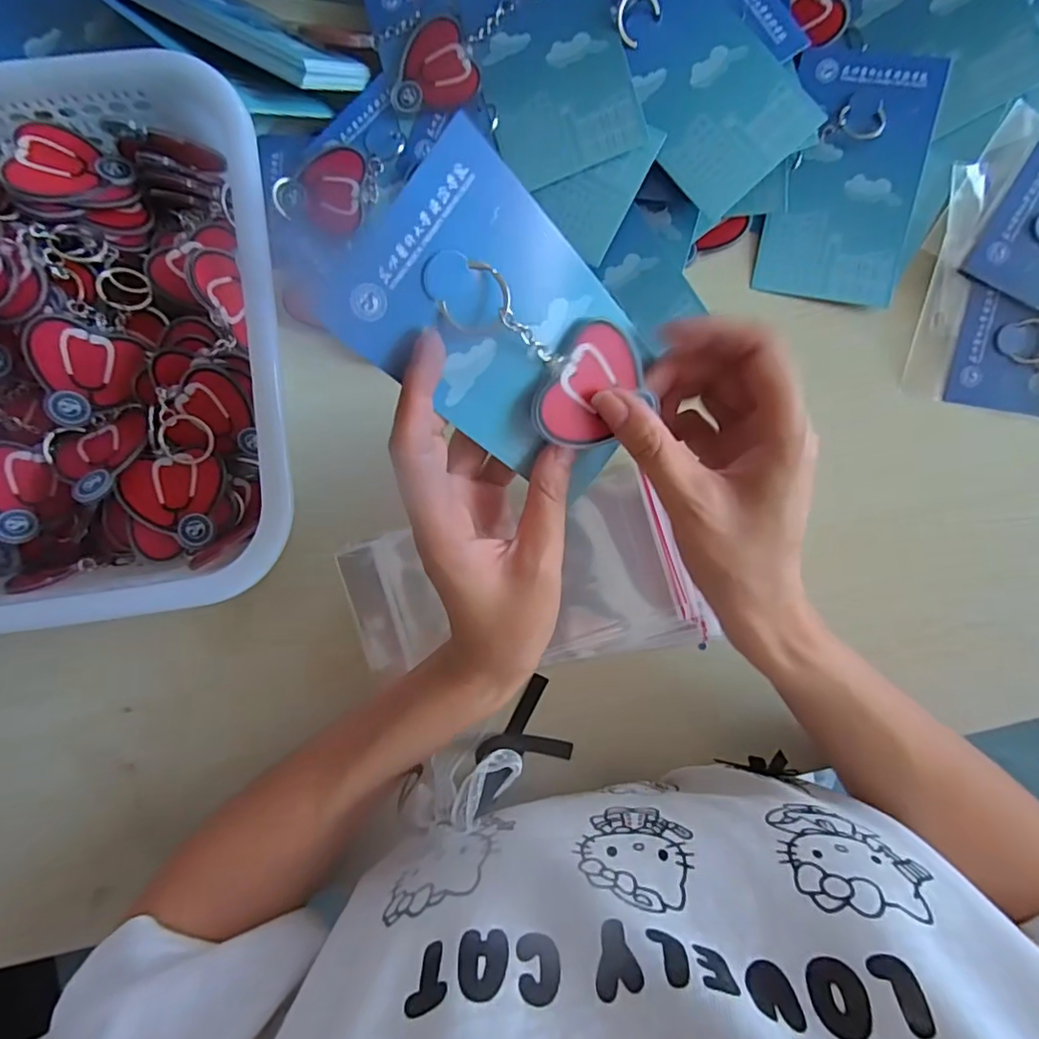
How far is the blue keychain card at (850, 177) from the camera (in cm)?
33.0
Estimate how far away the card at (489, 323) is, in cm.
21.5
